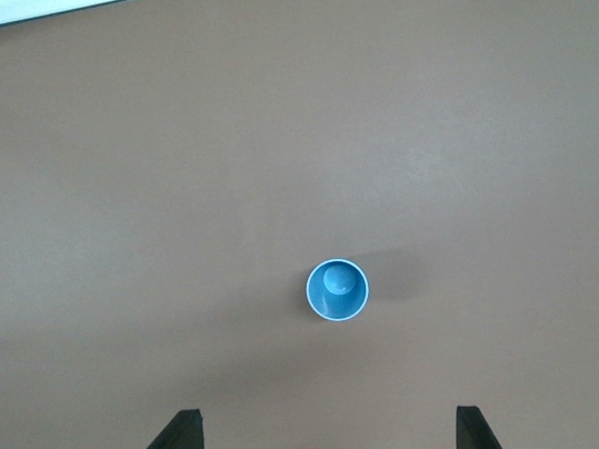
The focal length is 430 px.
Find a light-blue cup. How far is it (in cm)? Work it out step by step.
Position in the image: (337, 285)
Endpoints: (306, 290), (368, 290)
Apparent size = 368 − 306 = 62 px
Real size ≈ 8.8 cm
Depth = focal length × real size / apparent size = 430 × 8.8 / 62 = 61.0 cm
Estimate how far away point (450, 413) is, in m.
0.663
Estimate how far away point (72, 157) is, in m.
0.627
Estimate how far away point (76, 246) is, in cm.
64.1
